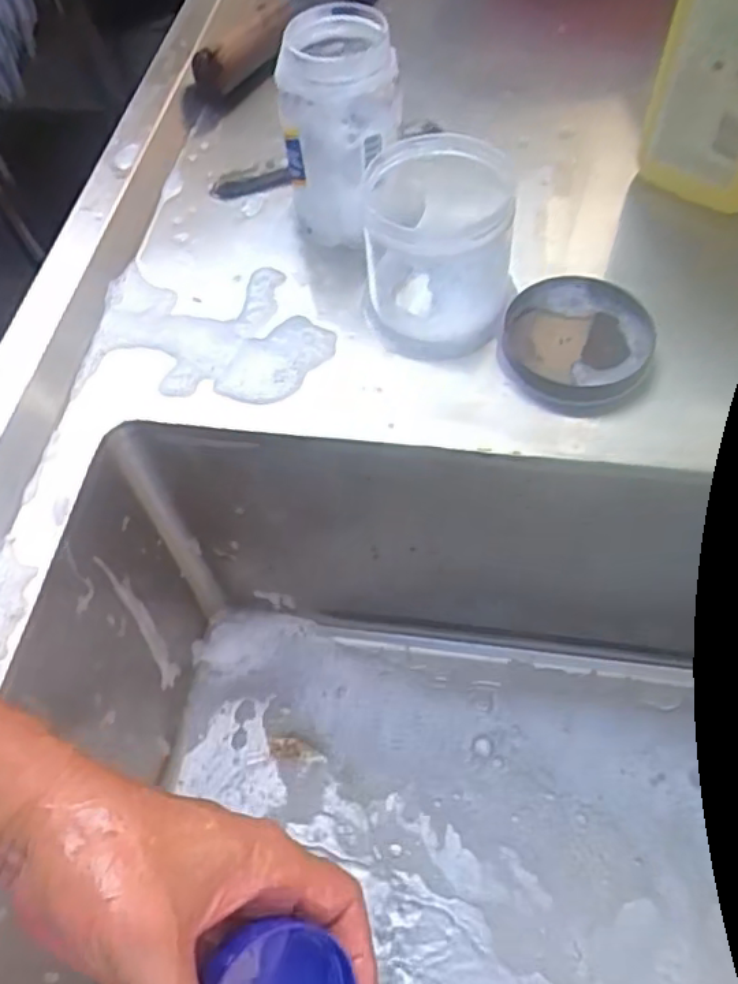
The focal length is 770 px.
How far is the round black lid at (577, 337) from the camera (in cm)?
45.2
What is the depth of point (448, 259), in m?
0.420
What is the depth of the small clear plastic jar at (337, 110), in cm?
49.0
